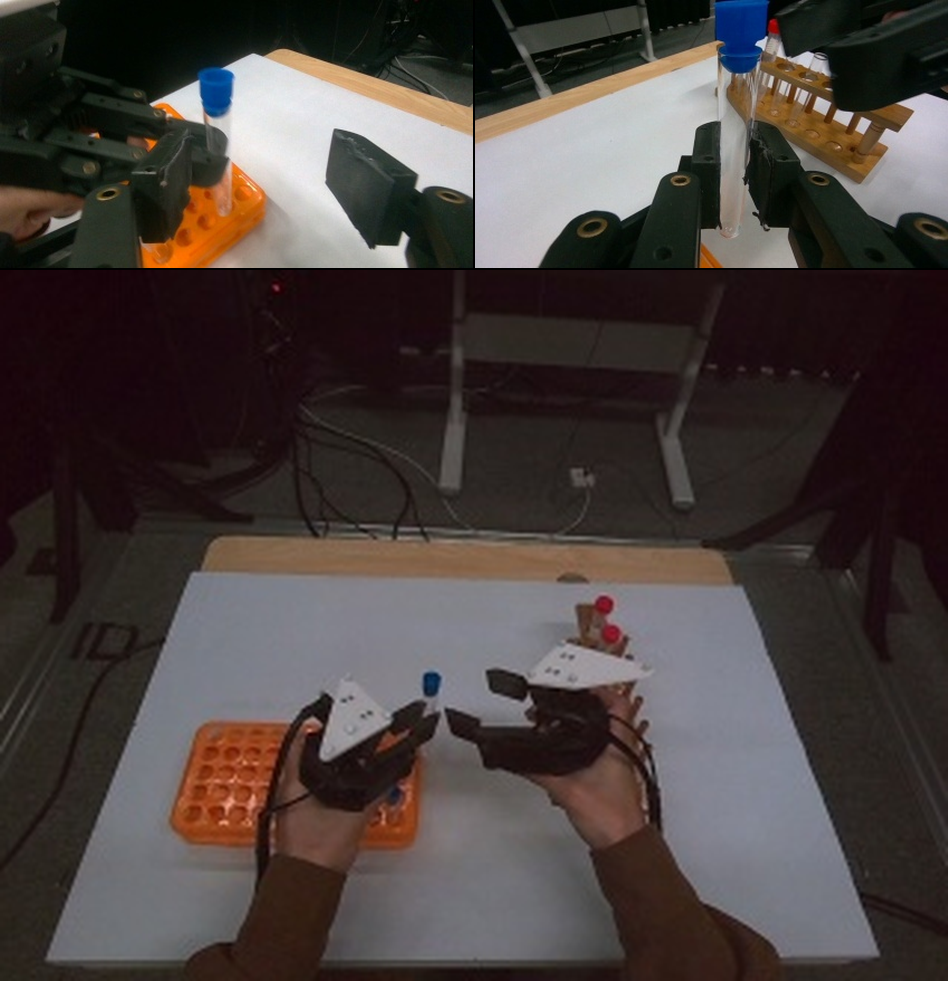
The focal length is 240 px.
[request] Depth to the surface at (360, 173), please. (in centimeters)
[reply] about 8.2 centimetres
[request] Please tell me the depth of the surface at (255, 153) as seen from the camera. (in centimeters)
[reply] about 34.6 centimetres
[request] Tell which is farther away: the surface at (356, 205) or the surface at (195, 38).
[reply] the surface at (195, 38)
